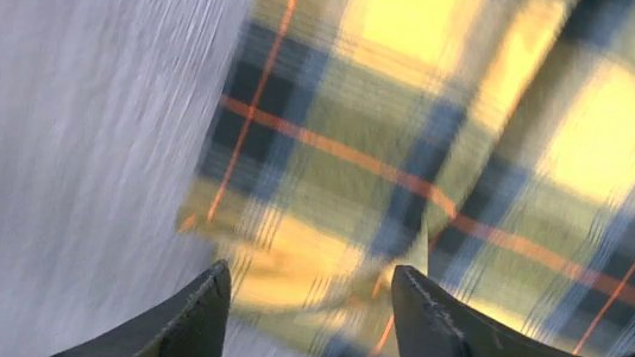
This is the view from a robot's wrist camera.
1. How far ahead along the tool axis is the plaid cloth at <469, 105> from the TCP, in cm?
8.7
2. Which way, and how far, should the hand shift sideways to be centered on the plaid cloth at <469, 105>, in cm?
6.7 to the right
